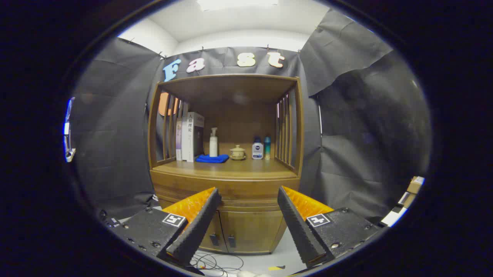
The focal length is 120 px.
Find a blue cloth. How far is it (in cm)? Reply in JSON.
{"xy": [204, 159], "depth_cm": 57.2}
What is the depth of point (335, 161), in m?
0.76
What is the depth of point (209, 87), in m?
0.47
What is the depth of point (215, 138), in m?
0.68
